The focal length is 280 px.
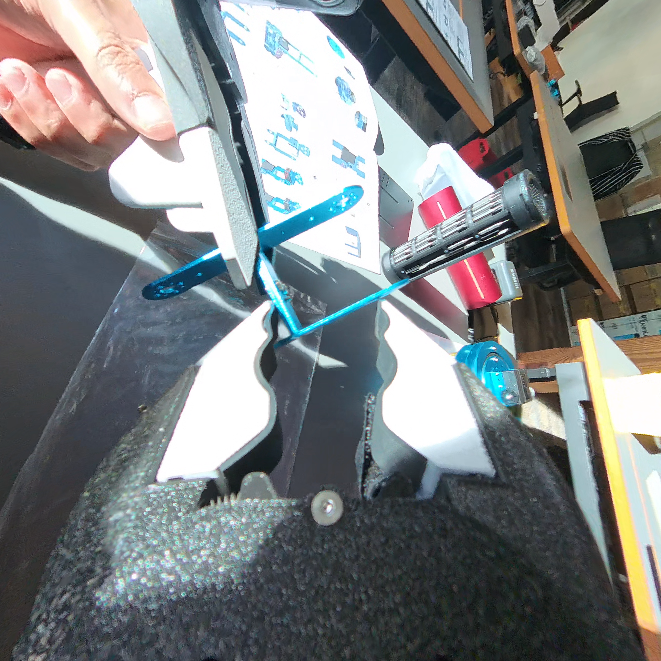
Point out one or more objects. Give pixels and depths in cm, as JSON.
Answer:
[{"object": "bracket", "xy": [311, 218], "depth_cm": 14.0}, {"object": "red cylinder", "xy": [475, 275], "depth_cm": 45.2}, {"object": "black bit holder", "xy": [465, 229], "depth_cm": 30.0}, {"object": "printed sheet", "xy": [315, 125], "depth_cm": 36.2}]

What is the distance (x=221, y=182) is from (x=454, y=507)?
135 millimetres

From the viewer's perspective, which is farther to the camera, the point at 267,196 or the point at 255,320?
the point at 267,196

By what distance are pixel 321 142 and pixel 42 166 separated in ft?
0.940

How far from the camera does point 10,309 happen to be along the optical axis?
0.170 meters

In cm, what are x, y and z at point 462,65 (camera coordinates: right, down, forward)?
(37.9, -76.1, 79.8)

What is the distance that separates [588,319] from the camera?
3.323ft

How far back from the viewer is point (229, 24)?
12.21 inches

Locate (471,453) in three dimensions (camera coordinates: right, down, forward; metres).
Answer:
(0.033, 0.029, 0.065)

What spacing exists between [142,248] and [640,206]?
17.042 ft

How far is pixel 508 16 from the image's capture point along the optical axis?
1960mm

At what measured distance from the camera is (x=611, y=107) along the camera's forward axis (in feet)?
12.555

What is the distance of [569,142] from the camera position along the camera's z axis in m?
1.756

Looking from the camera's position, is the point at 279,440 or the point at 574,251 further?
the point at 574,251

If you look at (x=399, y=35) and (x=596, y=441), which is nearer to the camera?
(x=399, y=35)

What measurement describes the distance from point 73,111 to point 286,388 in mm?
223

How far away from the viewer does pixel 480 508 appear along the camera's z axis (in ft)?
0.180

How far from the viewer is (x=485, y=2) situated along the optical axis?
8.903 ft
